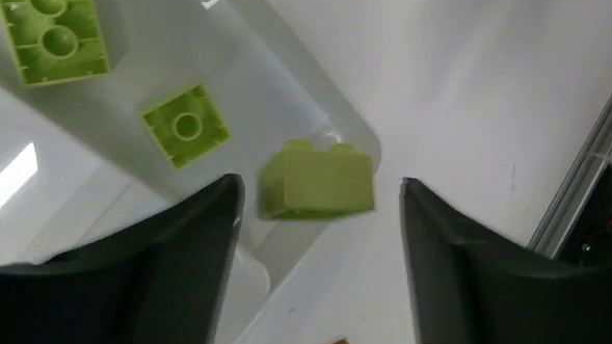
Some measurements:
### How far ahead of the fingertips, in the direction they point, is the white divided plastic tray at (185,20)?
93mm

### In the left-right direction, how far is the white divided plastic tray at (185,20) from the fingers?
69mm to the left

